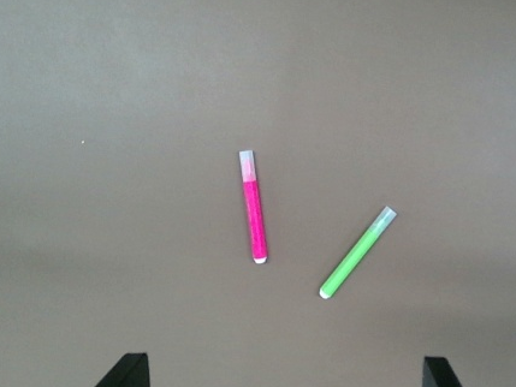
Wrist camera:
Q1. If the picture were rotated 270 degrees clockwise, would the magenta-pink pen at 244,155 appear above or below the light green pen at 386,215?
A1. Below.

Q2. Drawing a vertical line through the magenta-pink pen at 244,155, how many of the light green pen at 386,215 and the magenta-pink pen at 244,155 lie strictly to its right in the picture: one or none?
A2. One.

